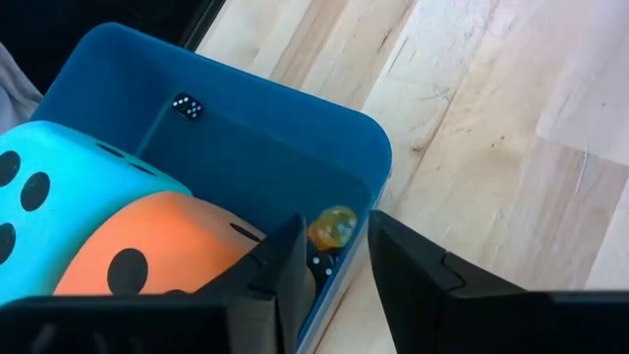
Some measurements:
If the tiny black die at pixel (187, 106) and the tiny amber die at pixel (332, 228) exchange spots in this image, where does the tiny amber die at pixel (332, 228) sit relative to the tiny black die at pixel (187, 106), left or right? Left.
Sliding the tiny black die at pixel (187, 106) straight sideways out of the frame, which way is the longer trip, right or left? Right.
If a waterline drawn on the image rose steadily from its bottom edge, which of the tiny black die at pixel (187, 106) or the tiny amber die at pixel (332, 228) would it reach last? The tiny black die.
